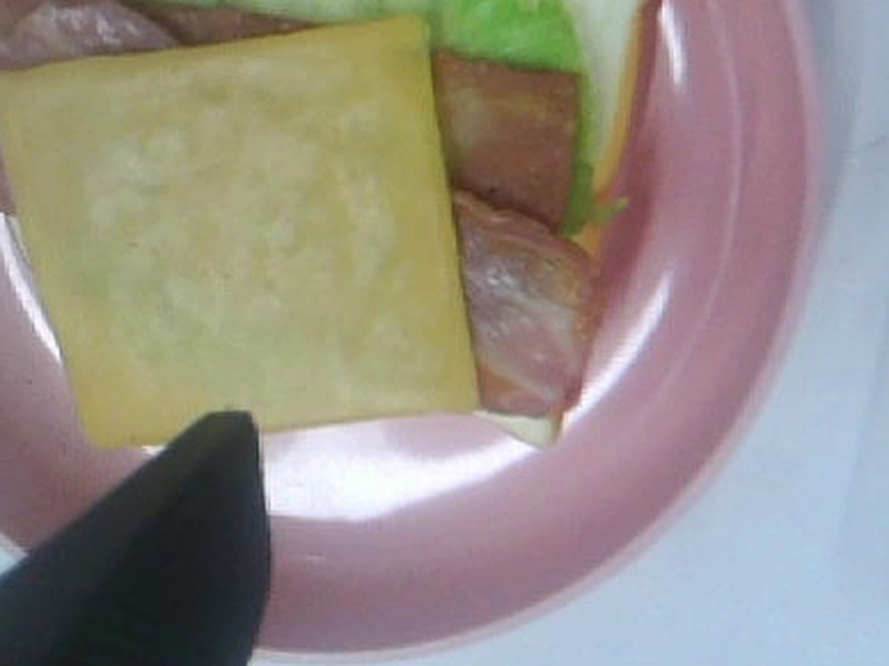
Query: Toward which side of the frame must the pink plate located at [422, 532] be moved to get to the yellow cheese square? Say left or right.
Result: left
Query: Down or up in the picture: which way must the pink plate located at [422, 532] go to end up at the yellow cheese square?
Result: up
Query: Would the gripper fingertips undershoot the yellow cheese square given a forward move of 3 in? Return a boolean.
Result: true
